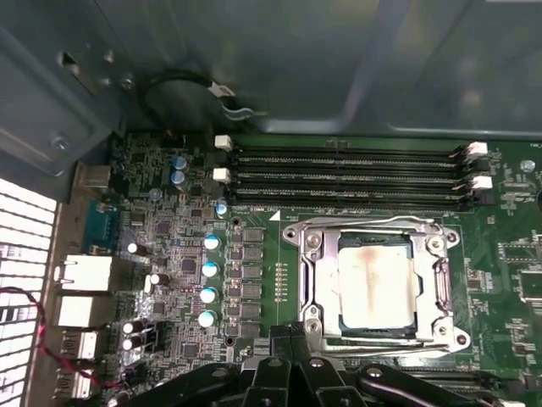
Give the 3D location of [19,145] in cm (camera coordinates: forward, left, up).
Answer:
(12.8, 9.6, 2.4)

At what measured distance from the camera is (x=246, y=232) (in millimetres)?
190

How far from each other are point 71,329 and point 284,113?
6.36 inches

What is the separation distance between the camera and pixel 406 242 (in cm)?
19.0

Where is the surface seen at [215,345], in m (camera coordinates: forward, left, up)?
(0.182, 0.029, -0.075)

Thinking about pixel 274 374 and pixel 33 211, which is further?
pixel 33 211

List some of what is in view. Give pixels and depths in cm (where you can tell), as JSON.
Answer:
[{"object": "cpu cover", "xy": [313, 275], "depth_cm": 18.5}, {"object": "thin wire lever", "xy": [364, 222]}]

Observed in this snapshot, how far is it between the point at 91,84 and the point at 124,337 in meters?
0.128

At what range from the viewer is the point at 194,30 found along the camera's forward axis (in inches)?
5.31

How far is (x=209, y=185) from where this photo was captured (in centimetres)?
20.2

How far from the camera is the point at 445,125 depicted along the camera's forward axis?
0.199 metres

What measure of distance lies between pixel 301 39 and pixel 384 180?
0.328ft

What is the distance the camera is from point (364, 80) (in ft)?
0.527

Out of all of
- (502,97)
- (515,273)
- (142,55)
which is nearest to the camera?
(142,55)

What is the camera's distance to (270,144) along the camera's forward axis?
20.9 cm

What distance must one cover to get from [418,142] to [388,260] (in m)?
0.078

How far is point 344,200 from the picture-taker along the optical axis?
0.199 m
